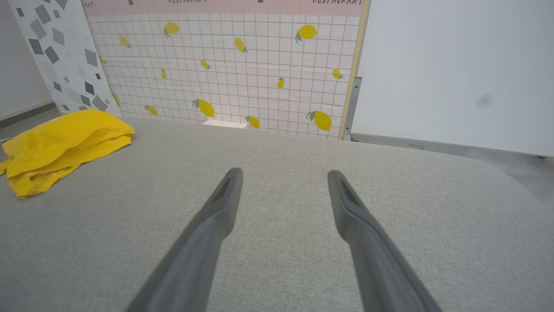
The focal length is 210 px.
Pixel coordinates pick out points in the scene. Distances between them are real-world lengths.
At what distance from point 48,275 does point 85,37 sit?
1252 millimetres

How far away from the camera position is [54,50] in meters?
1.078

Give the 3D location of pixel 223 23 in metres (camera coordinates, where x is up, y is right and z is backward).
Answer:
(0.529, -0.217, -0.854)

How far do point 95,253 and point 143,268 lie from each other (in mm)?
70

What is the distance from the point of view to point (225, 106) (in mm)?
1044

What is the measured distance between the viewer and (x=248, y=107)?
1023 millimetres

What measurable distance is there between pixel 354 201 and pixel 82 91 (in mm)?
1628

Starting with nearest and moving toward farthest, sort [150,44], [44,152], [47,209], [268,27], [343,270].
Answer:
1. [343,270]
2. [47,209]
3. [44,152]
4. [268,27]
5. [150,44]

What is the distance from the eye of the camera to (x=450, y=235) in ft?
0.897

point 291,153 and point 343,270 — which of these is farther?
point 291,153

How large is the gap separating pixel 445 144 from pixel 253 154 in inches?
45.53

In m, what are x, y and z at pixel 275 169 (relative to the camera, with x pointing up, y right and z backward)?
(-0.026, -0.002, -0.374)

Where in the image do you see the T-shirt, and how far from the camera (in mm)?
[60, 142], 371 mm

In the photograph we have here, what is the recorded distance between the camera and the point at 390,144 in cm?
115.6

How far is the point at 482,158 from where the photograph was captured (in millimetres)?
1090

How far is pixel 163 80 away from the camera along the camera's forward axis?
1040mm

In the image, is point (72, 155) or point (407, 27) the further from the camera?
point (407, 27)

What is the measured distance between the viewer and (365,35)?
91.1cm
